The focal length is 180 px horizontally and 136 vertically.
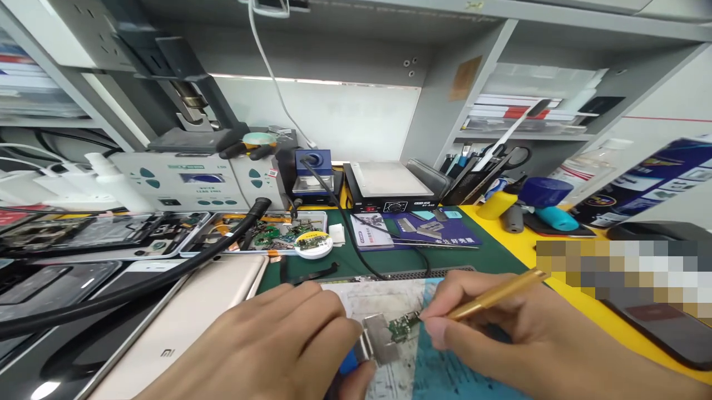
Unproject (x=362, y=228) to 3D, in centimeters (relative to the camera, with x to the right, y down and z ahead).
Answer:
(1.4, 6.1, 28.6)

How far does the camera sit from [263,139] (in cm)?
25.7

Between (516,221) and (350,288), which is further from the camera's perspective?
(516,221)

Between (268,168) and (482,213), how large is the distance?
1.272 feet

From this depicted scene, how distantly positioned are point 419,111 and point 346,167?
237 mm

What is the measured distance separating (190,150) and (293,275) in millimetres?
252

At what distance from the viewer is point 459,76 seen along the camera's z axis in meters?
0.28

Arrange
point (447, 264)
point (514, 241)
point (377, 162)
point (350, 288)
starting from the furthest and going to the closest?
1. point (377, 162)
2. point (514, 241)
3. point (447, 264)
4. point (350, 288)

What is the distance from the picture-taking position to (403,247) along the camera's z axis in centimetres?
25.7

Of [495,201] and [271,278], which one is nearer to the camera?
[271,278]

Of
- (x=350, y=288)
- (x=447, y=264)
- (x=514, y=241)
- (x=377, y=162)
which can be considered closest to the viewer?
(x=350, y=288)

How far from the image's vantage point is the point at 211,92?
0.23 metres

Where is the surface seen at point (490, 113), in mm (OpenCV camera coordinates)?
(224, -187, 290)

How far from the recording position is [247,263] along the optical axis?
0.22m

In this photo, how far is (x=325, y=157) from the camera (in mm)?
347

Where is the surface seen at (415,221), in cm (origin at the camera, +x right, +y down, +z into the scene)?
(11.0, 5.0, 31.3)

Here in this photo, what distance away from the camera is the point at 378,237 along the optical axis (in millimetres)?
271

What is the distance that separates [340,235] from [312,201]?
10.9cm

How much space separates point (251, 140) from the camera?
254 mm

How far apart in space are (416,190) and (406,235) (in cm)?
10.6

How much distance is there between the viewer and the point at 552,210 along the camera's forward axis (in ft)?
1.03

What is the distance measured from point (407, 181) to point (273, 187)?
0.776ft
